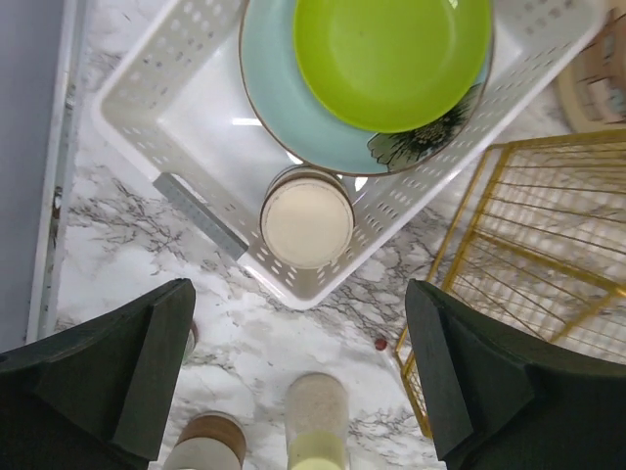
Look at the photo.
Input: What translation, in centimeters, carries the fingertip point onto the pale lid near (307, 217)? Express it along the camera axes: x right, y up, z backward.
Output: 0.1, 3.4, -11.7
